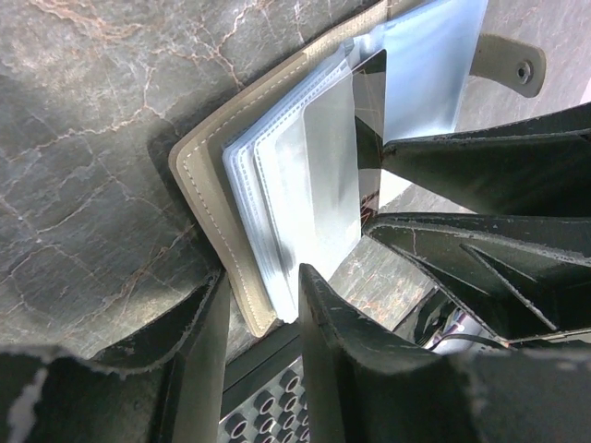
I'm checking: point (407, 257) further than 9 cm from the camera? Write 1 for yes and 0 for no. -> 1
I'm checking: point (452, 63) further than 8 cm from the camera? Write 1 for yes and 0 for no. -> 1
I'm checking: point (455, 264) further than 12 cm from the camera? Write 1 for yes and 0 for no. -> 1
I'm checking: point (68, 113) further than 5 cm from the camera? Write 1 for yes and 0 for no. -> 1
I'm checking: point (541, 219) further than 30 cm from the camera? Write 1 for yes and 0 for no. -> 0
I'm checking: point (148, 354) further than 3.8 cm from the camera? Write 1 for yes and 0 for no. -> 1
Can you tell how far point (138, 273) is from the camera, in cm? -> The photo places point (138, 273) at a depth of 12.0 cm.
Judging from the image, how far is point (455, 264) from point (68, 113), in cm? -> The 3D distance between point (455, 264) and point (68, 113) comes to 14.6 cm.
